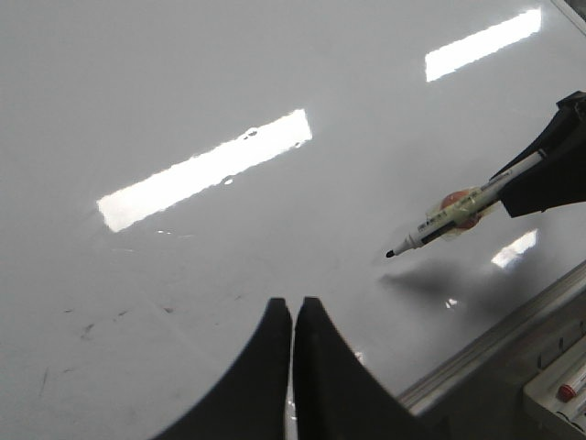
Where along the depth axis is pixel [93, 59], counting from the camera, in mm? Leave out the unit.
385
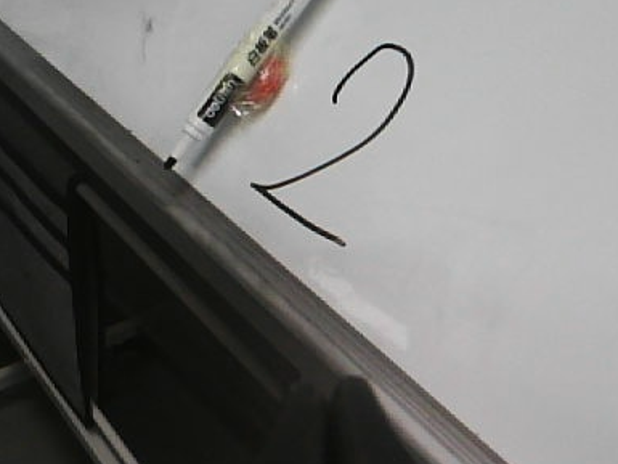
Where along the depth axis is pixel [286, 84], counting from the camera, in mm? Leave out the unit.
401
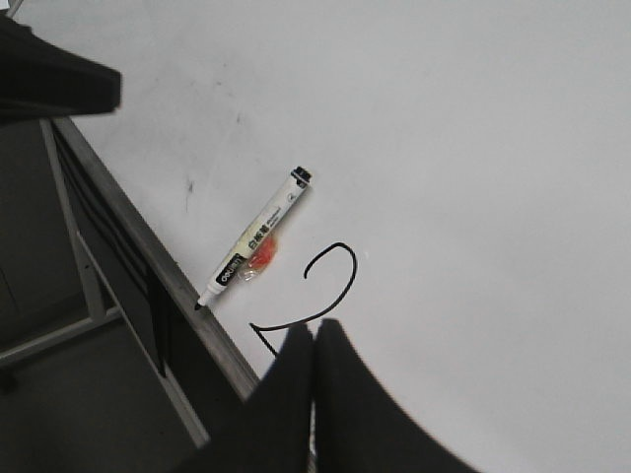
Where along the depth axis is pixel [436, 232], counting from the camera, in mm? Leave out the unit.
309
